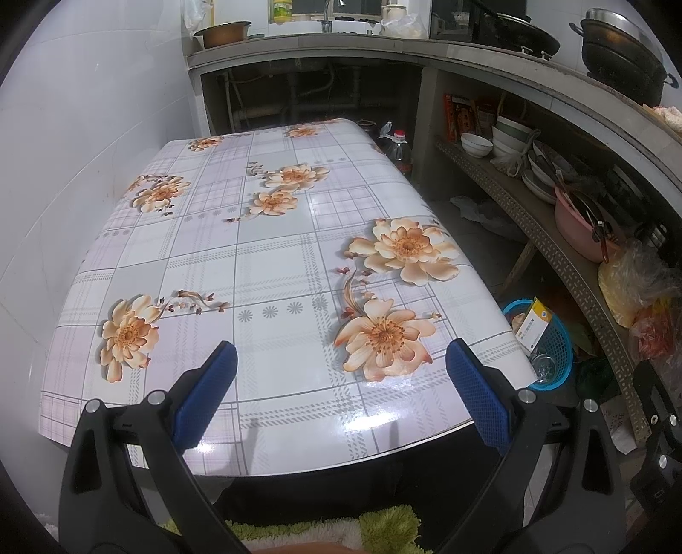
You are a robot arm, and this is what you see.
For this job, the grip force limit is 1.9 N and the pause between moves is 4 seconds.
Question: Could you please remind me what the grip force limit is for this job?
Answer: 1.9 N

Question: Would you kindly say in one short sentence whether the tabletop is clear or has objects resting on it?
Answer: The tabletop is clear.

Question: What is the distance between the camera and the spot at (333, 199), in cm? Round it. Digits only.
Answer: 38

Question: Tell me whether the spot at (319, 139) is closer to the camera than the spot at (277, 447). Answer yes or no.
Answer: no

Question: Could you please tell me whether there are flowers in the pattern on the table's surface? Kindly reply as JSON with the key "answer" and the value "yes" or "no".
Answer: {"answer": "yes"}

Question: From the camera, how far is the table located at (264, 256), in cm? Round it. Digits only.
Answer: 30

Question: If you stretched a string from the spot at (319, 139) straight to the spot at (263, 110), how long would it be, in cm? Round it. Digits only.
Answer: 111

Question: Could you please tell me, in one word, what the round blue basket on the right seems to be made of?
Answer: Plastic

